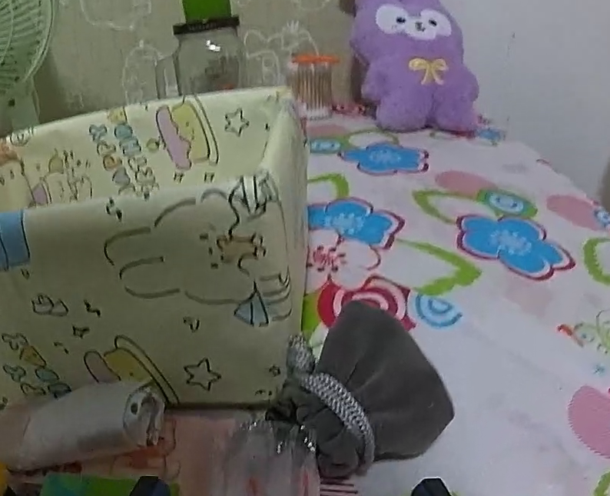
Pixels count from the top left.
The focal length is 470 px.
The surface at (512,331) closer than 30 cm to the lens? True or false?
true

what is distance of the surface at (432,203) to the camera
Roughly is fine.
35 cm

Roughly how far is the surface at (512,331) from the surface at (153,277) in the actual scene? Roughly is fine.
17 cm

